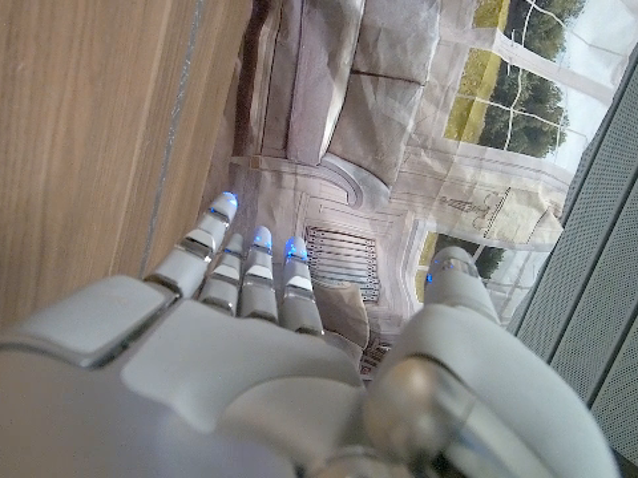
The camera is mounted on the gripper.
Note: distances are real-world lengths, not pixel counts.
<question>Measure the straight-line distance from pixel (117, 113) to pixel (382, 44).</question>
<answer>51.5 centimeters</answer>
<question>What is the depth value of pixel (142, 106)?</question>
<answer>27.8 centimeters</answer>
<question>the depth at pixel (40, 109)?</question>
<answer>16.2 centimeters</answer>
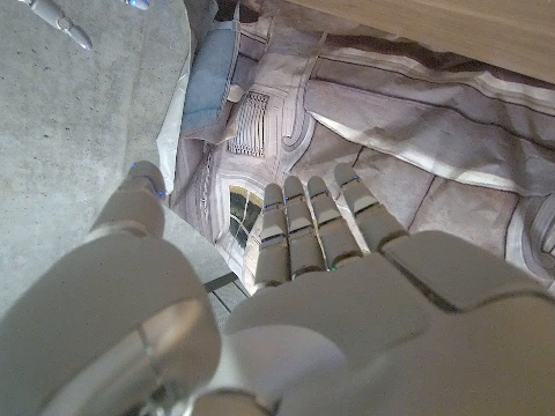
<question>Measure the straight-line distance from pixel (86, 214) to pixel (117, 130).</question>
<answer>32.7 centimeters</answer>
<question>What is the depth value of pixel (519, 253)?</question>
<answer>45.6 centimeters</answer>
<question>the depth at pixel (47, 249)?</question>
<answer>96.7 centimeters</answer>
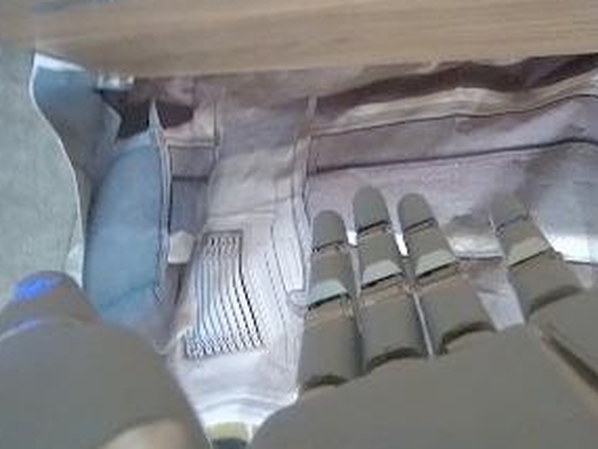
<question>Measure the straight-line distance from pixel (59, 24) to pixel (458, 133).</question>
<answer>54.8 centimeters</answer>
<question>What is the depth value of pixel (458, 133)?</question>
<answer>53.9 centimeters</answer>
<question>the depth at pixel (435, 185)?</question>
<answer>55.8 centimeters</answer>
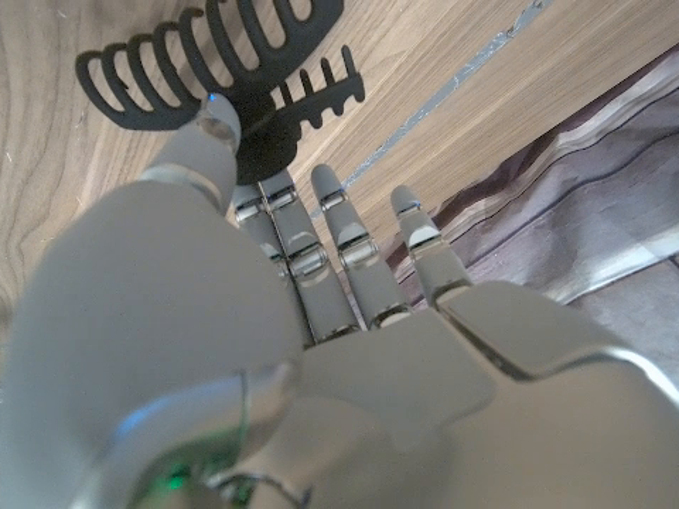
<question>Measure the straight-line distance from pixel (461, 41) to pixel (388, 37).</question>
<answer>7.2 centimeters</answer>
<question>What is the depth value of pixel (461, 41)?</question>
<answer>26.5 centimeters</answer>
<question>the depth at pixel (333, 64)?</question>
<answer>23.4 centimeters</answer>
